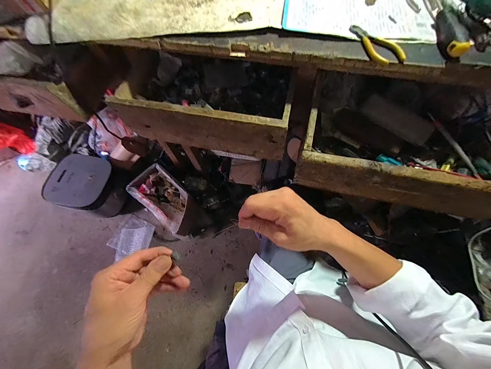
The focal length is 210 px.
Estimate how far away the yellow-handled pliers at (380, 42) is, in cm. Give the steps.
Edge pixels: (349, 30), (406, 56)
Actual span parallel to the image plane ≈ 10.9 cm
Span in the image = sqrt((406 - 349)^2 + (56 - 30)^2) = 63 px
Distance = focal length * actual span / span in the image = 210 * 10.9 / 63 = 36.3 cm
